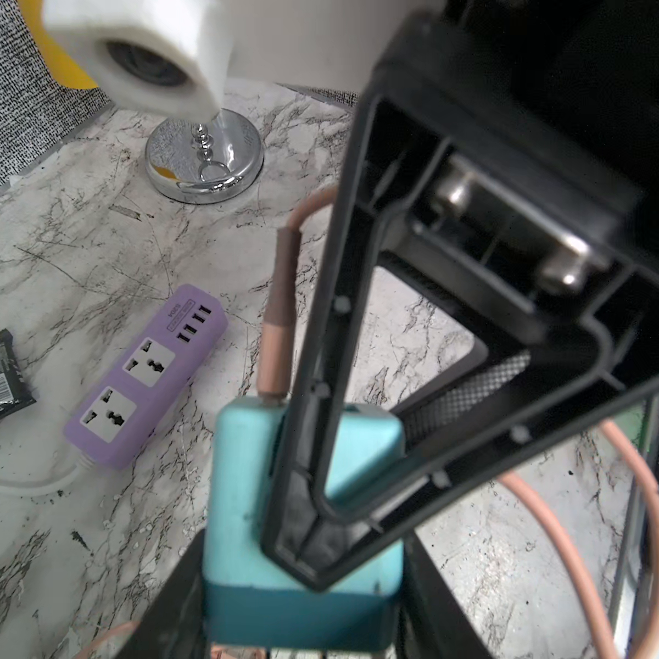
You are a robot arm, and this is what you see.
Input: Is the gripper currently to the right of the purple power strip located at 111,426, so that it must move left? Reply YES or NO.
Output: YES
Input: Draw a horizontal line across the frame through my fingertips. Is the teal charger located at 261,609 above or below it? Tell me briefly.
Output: In the frame, the teal charger located at 261,609 is below the fingertips.
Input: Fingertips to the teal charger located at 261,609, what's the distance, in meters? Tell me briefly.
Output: Close to 0.024 m.
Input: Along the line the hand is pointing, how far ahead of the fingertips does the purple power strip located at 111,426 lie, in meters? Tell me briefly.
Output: It's 0.161 m.
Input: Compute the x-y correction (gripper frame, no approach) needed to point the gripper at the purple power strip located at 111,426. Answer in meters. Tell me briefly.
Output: Move the gripper 0.140 m left and 0.099 m down.
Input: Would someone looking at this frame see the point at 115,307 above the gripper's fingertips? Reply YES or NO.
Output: YES.
